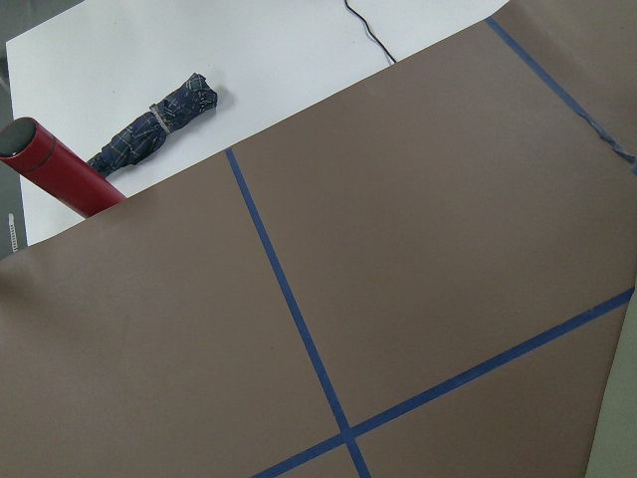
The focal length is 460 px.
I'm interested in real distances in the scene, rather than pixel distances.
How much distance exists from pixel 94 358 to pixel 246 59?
578mm

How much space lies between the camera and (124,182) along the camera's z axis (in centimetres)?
78.2

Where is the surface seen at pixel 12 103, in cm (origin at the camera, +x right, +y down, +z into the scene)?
(-63.1, -28.5, 94.7)

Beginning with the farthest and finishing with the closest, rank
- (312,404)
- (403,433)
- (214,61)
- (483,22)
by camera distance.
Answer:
(214,61) > (483,22) > (312,404) > (403,433)

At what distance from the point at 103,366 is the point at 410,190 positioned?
0.41 meters

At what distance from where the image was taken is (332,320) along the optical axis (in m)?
0.50

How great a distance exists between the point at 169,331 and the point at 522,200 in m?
0.43

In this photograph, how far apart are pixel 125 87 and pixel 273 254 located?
55.7 cm

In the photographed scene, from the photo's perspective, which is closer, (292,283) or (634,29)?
(292,283)

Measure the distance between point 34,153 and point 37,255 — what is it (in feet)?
0.48

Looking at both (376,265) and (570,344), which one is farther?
(376,265)

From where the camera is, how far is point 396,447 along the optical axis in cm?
43.7

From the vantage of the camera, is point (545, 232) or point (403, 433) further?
point (545, 232)

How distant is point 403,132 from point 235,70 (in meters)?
0.41

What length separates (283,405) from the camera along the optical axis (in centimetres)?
47.5

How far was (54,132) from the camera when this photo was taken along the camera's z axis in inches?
34.55

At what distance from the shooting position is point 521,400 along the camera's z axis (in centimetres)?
43.0

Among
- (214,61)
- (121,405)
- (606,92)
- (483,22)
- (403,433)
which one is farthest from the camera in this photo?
(214,61)

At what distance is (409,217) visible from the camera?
1.753ft

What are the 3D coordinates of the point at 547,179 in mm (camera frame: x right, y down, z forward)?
(255, -69, 516)

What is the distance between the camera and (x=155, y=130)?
0.78 metres

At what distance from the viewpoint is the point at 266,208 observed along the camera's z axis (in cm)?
58.2

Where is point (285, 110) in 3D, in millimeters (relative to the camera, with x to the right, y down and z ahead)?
(-57, -221, 777)
